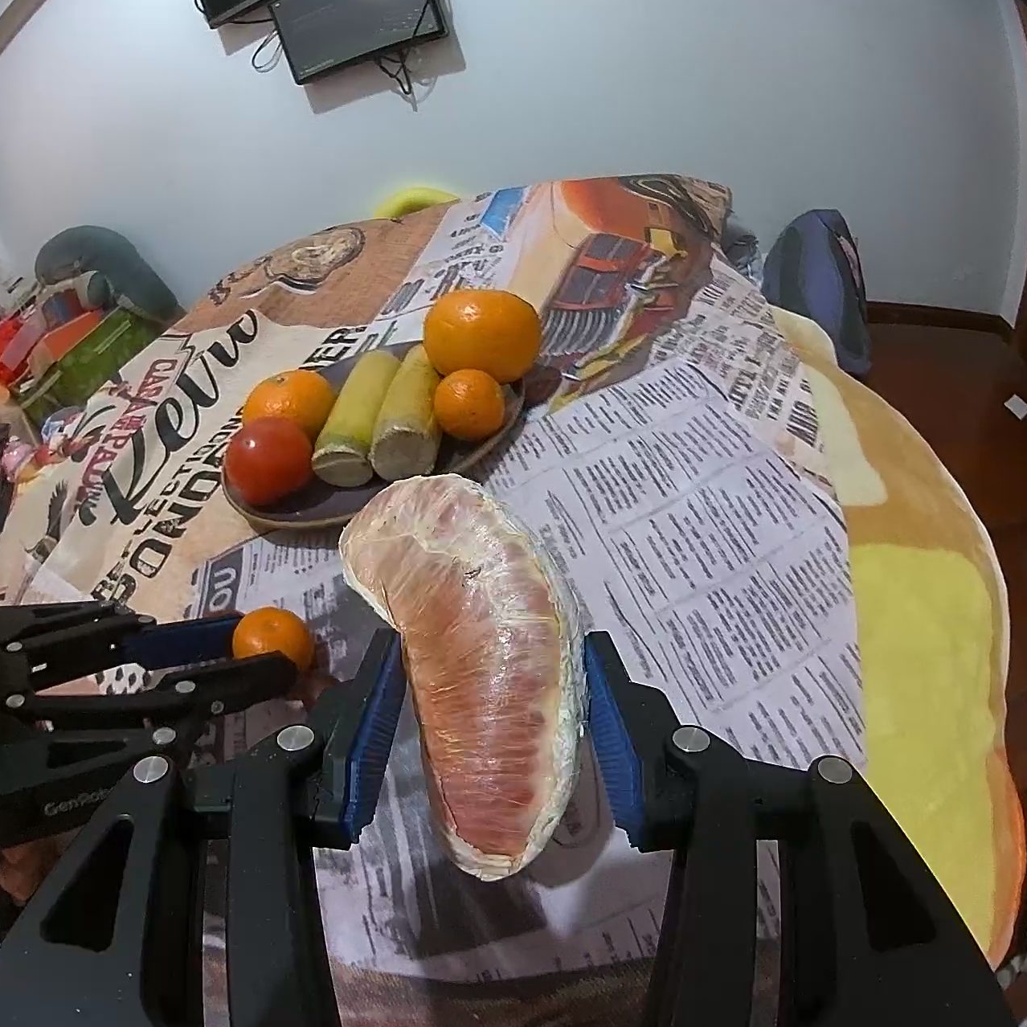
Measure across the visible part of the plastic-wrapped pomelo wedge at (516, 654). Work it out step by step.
Physical span ≈ 4.1 cm
Edge pixels: (412, 693), (580, 631)
Apparent span = √((580 − 412)² + (693 − 631)²) = 179 px
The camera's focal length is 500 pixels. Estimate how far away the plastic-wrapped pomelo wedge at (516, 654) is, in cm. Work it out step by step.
Distance from the camera = focal length × physical span ÷ apparent span = 500 × 4.1 ÷ 179 = 11.5 cm
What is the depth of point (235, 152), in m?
0.966
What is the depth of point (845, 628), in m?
0.152
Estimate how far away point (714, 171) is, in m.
0.950
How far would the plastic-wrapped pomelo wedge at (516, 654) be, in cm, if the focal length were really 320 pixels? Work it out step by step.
Distance from the camera = focal length × physical span ÷ apparent span = 320 × 4.1 ÷ 179 = 7.3 cm
